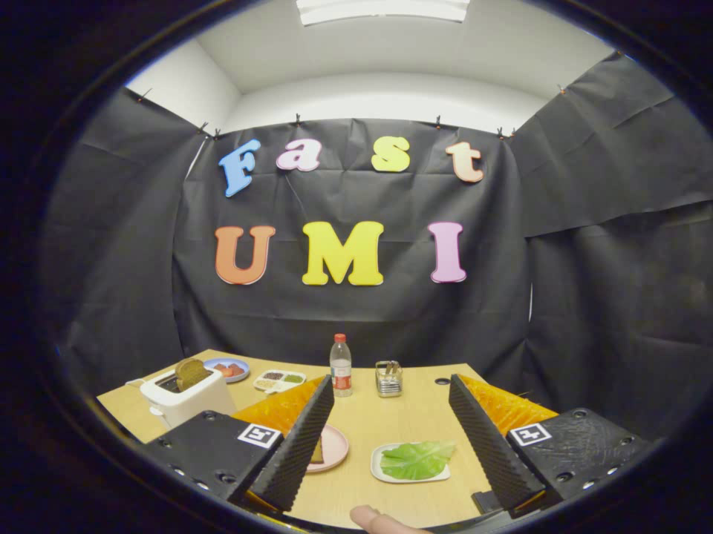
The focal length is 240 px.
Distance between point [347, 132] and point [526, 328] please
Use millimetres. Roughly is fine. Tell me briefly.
Somewhere around 1439 mm.

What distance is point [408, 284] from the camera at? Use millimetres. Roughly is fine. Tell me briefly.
1010 mm from the camera.

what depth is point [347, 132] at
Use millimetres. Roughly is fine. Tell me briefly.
1075 mm.

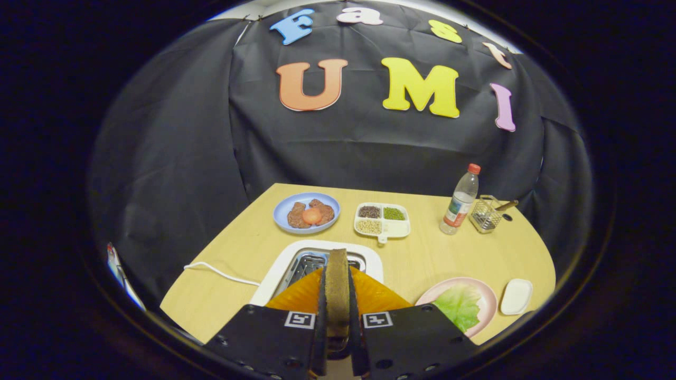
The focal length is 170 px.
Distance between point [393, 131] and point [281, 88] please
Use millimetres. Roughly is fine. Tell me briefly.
Somewhere around 544 mm.

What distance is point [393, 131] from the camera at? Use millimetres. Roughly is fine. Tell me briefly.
651 mm from the camera.

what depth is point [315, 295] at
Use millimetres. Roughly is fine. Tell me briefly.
93 mm.

